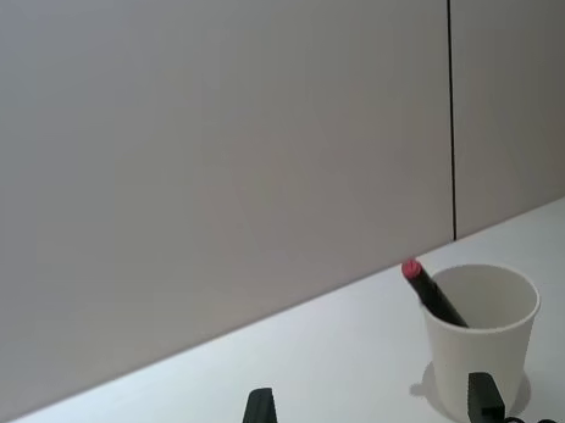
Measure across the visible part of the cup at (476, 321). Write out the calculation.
Physical size ≈ 13.2 cm
Edges: (453, 417), (491, 264)
Apparent size = √((491 − 453)² + (417 − 264)²) = 158 px
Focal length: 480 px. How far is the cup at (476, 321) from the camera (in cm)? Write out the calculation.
Depth = focal length × physical size ÷ apparent size = 480 × 13.2 ÷ 158 = 40.1 cm
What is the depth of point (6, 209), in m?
0.376
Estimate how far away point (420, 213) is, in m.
0.576
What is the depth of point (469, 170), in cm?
59.0
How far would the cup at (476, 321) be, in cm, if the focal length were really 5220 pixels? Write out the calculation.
Depth = focal length × physical size ÷ apparent size = 5220 × 13.2 ÷ 158 = 436.1 cm
